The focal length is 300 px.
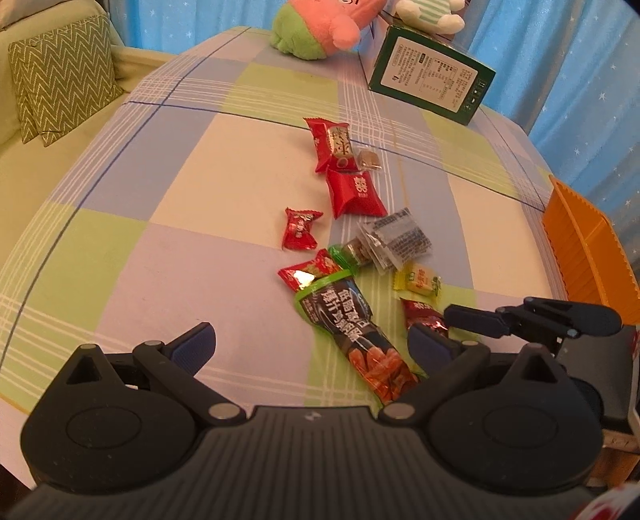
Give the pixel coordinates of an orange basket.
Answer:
(579, 256)

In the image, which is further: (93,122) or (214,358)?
(93,122)

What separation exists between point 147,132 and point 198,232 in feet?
0.510

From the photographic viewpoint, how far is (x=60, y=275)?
169mm

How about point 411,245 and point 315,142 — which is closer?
point 411,245

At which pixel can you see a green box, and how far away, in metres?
(428, 76), 0.403 metres

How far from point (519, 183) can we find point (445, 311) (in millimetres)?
351

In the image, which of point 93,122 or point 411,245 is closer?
point 411,245

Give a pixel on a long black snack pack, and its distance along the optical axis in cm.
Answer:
[352, 332], 18.4 cm

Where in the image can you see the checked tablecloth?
(168, 199)

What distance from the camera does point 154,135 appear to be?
27.2 centimetres

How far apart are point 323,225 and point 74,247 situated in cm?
21.2

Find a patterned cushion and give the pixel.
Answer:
[60,76]

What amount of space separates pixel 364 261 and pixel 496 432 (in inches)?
7.33

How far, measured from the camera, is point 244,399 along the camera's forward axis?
0.163m

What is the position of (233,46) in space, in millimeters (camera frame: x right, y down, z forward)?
(-147, -386, 450)

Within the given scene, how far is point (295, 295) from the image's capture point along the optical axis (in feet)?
0.645

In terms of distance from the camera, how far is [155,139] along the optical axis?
0.879ft

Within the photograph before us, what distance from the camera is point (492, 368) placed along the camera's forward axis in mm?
77

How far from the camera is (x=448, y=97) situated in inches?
16.90

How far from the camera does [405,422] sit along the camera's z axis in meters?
0.056

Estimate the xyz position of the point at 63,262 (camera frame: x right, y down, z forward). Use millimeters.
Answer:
(-195, 8, 175)
